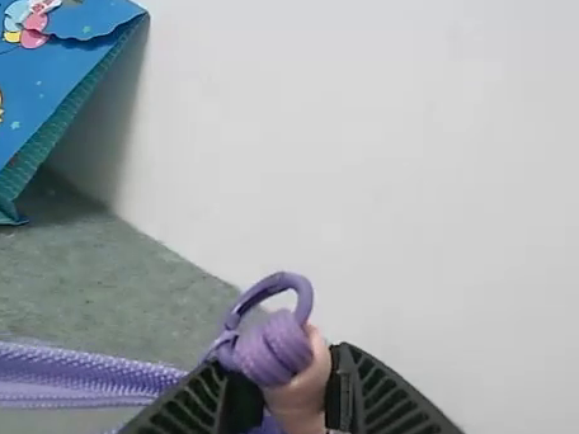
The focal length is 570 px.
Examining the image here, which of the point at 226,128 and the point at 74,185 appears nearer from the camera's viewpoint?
the point at 226,128

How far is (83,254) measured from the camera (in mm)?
560

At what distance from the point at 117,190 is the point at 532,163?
429mm

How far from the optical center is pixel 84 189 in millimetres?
664

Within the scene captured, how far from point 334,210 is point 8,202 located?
0.297 metres

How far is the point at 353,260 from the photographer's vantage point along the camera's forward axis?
508 mm

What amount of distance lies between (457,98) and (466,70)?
0.021 meters

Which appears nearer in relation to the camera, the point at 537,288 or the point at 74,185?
the point at 537,288

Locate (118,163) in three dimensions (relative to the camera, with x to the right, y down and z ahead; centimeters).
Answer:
(-18.1, -5.7, 63.0)

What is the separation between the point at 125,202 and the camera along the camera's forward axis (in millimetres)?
636

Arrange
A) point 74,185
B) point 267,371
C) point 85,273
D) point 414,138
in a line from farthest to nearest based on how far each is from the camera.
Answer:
point 74,185
point 85,273
point 414,138
point 267,371

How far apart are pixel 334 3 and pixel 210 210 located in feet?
0.752

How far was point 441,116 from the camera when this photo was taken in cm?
44.6

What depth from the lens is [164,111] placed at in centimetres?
58.7

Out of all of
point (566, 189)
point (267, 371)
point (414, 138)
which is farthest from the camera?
point (414, 138)

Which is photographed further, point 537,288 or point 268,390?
point 537,288

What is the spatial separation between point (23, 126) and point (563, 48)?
17.70 inches

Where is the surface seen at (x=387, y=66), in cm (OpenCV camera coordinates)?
(7.9, -12.1, 46.3)

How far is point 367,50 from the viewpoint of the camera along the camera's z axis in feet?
1.541

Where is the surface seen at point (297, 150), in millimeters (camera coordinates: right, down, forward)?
(8, -60, 519)

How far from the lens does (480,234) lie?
443 millimetres

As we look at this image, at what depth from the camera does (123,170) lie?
0.629 meters

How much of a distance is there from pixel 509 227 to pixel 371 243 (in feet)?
0.390
